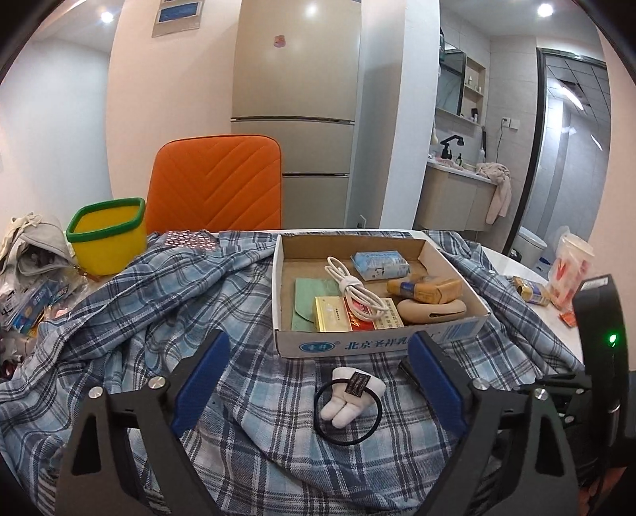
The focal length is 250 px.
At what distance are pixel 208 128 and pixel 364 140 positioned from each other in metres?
0.946

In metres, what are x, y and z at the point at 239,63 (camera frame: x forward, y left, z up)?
(0.665, 0.297, 0.774)

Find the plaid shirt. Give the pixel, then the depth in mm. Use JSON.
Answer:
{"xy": [159, 318], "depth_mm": 206}

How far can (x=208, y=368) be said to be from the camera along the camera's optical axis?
0.081 m

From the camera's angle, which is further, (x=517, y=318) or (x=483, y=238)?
(x=483, y=238)

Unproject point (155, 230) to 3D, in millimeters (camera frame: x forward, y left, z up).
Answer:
(512, 402, 85)

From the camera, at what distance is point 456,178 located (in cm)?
123.6

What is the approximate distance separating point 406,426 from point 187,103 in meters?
1.616

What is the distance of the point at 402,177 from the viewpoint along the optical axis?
46.53 inches

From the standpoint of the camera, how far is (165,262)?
0.899 feet

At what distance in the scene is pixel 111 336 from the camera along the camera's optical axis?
0.160 m

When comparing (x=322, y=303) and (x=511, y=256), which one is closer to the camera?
(x=322, y=303)

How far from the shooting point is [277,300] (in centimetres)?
23.9

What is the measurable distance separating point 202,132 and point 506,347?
5.182ft

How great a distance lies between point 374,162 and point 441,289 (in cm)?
123.2

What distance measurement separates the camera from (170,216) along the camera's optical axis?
19.93 inches

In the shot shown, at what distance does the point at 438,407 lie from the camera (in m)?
0.071

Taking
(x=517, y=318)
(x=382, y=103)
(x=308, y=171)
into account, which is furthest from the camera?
(x=382, y=103)
